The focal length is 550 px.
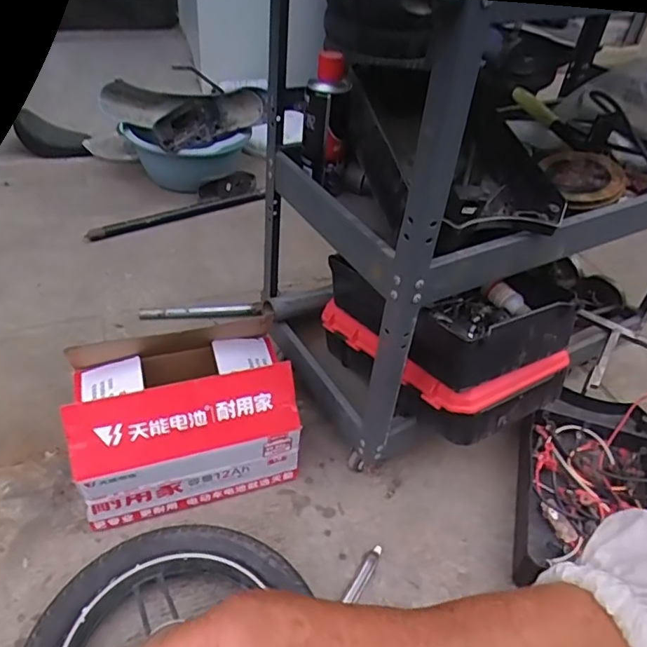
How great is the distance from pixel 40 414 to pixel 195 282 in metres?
0.47

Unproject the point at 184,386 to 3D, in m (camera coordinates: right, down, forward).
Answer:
(-0.194, 0.088, 0.770)

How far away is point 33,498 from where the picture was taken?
86.2 cm

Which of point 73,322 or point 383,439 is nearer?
point 383,439

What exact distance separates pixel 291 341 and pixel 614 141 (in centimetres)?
62.5

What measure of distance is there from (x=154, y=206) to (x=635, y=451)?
1.28 m

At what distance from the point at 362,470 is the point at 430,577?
19.7 cm

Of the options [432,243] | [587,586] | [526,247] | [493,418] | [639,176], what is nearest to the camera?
[587,586]

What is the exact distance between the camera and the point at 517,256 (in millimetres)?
712

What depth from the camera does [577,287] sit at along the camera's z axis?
45.49 inches

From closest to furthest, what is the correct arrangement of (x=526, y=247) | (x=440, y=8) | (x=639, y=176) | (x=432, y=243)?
(x=440, y=8), (x=432, y=243), (x=526, y=247), (x=639, y=176)

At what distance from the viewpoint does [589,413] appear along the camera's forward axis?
1009 mm

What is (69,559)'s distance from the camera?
0.80 metres

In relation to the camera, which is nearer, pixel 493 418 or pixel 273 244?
pixel 493 418

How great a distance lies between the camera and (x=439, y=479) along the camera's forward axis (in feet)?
3.10

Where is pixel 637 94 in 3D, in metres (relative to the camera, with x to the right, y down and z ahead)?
(0.517, -0.376, 0.918)

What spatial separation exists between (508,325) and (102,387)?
598 mm

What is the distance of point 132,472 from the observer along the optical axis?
76.6 cm

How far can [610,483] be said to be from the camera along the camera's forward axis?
36.57 inches

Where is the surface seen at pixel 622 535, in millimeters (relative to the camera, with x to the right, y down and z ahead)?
(142, 101, 264)

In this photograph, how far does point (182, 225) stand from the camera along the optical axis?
1.41 m

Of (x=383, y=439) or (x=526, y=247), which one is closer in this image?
(x=526, y=247)

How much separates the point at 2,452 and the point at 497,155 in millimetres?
916
